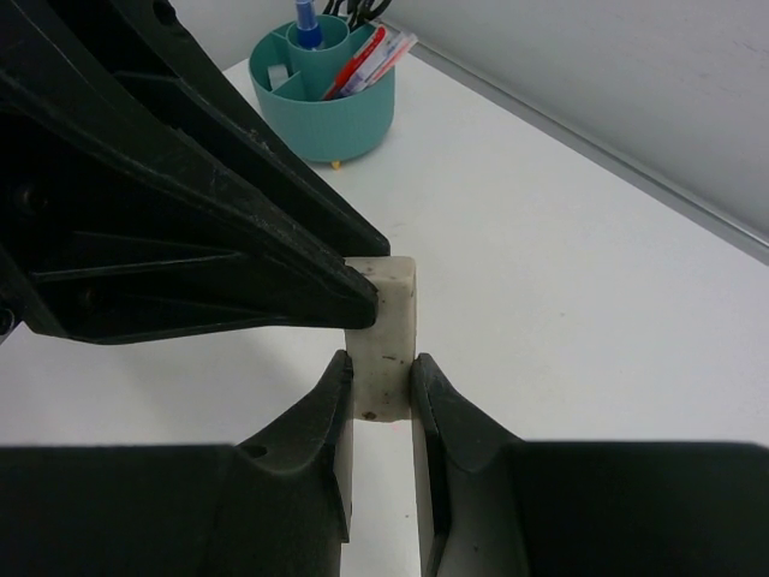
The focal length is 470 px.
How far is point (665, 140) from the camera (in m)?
0.524
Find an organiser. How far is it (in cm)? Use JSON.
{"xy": [329, 131], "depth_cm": 46.7}
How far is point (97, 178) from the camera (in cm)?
9.5
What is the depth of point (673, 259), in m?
0.451
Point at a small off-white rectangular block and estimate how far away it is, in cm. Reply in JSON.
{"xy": [382, 349], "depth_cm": 13.6}
